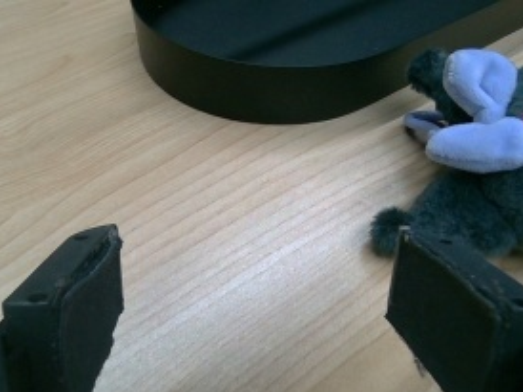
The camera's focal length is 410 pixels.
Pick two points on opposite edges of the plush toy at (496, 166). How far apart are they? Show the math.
True size ~ 7.1 cm
Endpoints: (496, 52), (496, 255)
Apparent size = 255 - 52 = 203 px
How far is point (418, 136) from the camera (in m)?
0.19
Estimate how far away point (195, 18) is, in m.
0.25
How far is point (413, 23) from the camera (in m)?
0.24
